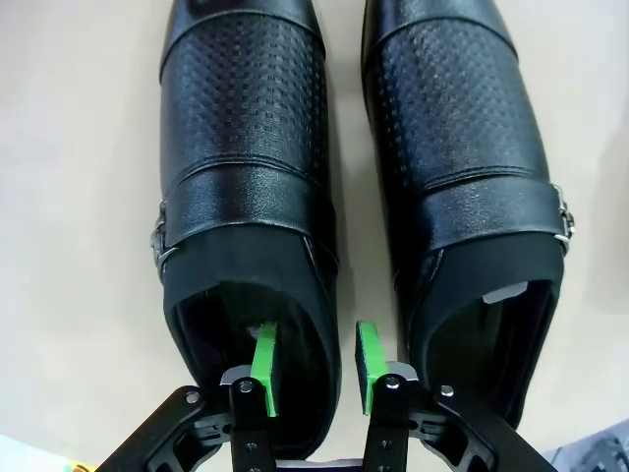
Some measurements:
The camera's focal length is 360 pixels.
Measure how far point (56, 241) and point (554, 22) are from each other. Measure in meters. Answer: 0.371
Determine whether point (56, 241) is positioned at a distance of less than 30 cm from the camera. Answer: yes
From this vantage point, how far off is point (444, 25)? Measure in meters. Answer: 0.125
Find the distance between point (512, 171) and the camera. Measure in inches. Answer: 4.6
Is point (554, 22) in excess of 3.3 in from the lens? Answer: yes
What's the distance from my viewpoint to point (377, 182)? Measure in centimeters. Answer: 19.5
